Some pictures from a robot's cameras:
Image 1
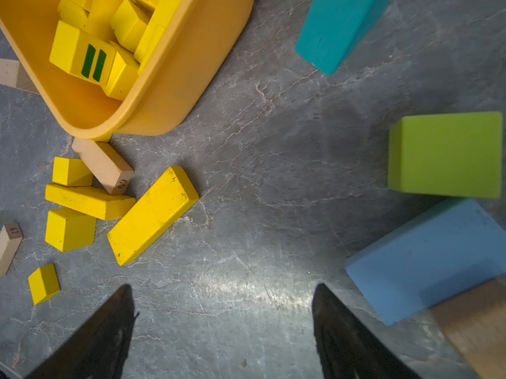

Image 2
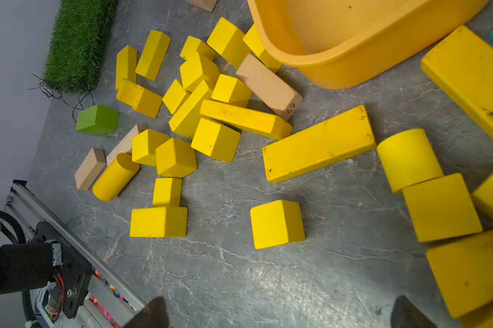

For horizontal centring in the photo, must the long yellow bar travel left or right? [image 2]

left

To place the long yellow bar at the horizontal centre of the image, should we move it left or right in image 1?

right

